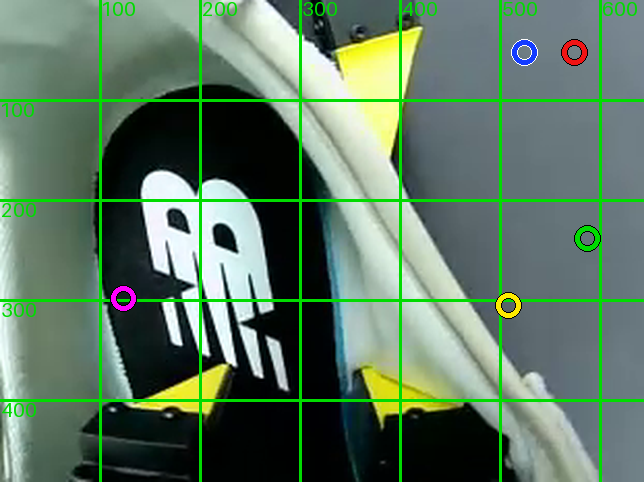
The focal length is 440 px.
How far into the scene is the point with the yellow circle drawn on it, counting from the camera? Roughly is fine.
13 centimeters
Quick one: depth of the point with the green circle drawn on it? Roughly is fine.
13 centimeters
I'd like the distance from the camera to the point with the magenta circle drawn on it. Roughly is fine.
11 centimeters
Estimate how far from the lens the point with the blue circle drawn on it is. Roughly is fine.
13 centimeters
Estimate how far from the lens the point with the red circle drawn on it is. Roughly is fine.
13 centimeters
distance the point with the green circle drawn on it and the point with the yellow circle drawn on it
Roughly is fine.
4 centimeters
